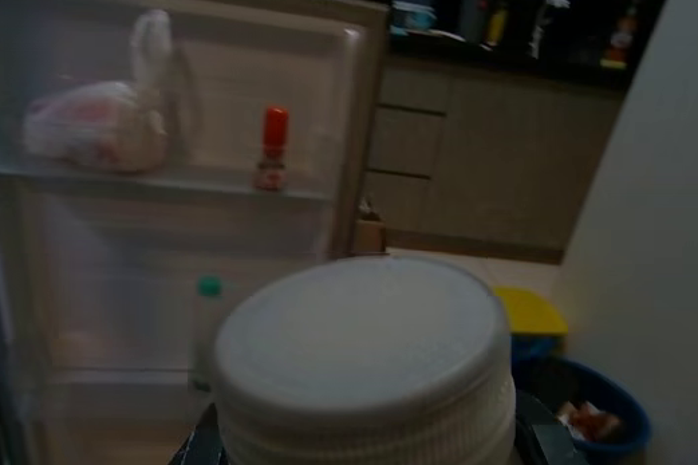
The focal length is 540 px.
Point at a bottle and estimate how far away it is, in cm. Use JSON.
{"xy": [269, 177], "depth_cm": 52.4}
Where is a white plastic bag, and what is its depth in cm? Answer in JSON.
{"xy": [103, 126], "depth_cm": 46.3}
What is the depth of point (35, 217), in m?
0.525
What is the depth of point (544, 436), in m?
0.075
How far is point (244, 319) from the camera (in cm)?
7.1
